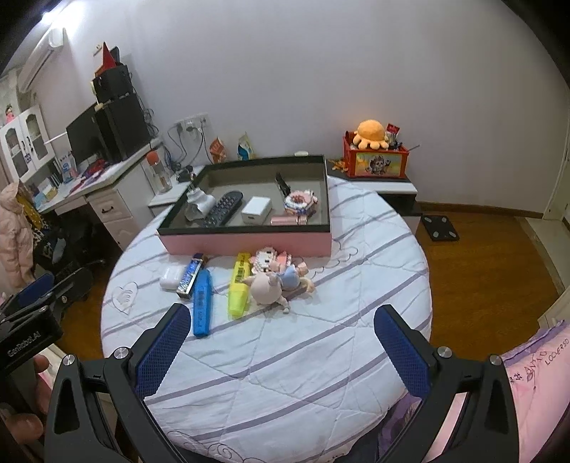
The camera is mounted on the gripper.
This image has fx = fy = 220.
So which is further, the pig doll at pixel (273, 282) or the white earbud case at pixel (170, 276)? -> white earbud case
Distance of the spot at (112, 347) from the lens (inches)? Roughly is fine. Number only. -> 9
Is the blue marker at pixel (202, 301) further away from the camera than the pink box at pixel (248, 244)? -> no
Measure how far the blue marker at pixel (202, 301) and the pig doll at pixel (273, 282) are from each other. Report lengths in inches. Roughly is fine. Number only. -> 4
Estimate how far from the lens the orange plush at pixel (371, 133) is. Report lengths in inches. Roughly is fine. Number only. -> 36
